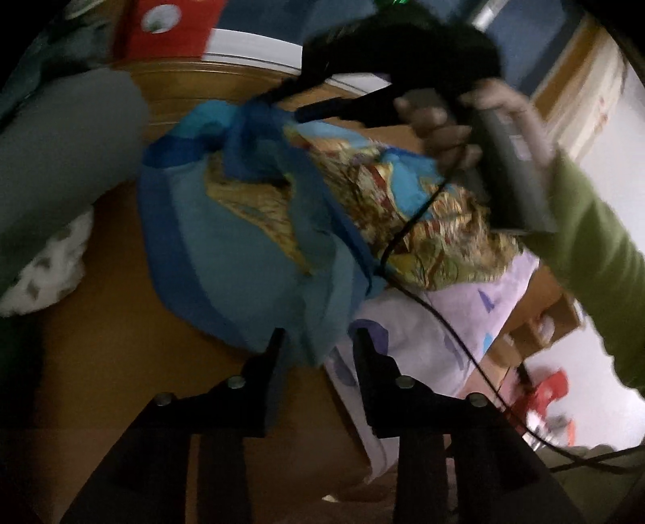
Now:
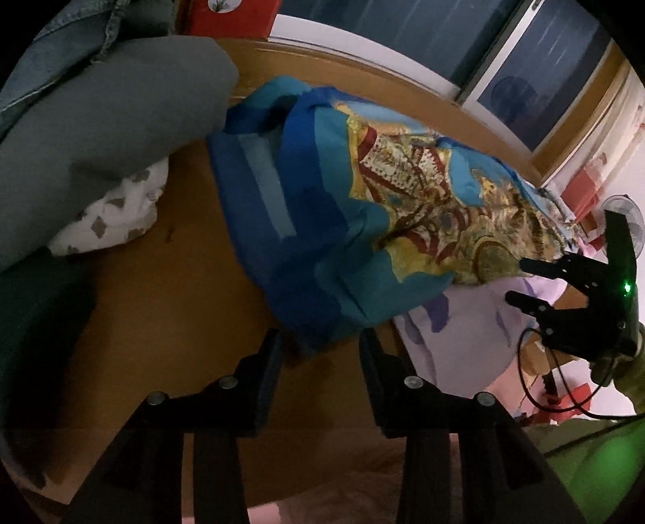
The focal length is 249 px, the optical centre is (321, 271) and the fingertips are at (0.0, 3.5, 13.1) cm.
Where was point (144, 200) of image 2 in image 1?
[68, 258]
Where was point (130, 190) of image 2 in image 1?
[55, 249]
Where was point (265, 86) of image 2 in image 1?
[190, 114]
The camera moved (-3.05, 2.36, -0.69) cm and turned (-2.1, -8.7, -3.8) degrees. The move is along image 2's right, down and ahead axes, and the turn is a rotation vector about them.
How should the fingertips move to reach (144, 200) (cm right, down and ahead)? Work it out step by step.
In image 1: (68, 258)
Lens distortion: too large to triangulate
Depth by eye ≈ 12.6 cm
Right of the camera ≈ -11.4 cm
Down from the camera ≈ -4.6 cm
Offset = (right, down, depth) - fingertips = (-11.4, -4.6, 12.6) - (0.0, 3.5, 13.1) = (-11.4, -8.1, -0.5) cm
Between the fingers? no
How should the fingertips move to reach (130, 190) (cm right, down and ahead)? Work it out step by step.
In image 1: (55, 249)
Lens distortion: too large to triangulate
Depth by eye ≈ 11.6 cm
Right of the camera ≈ -12.0 cm
Down from the camera ≈ -5.1 cm
Offset = (right, down, depth) - fingertips = (-12.0, -5.1, 11.6) - (0.0, 3.5, 13.1) = (-12.0, -8.6, -1.5) cm
Between the fingers? no
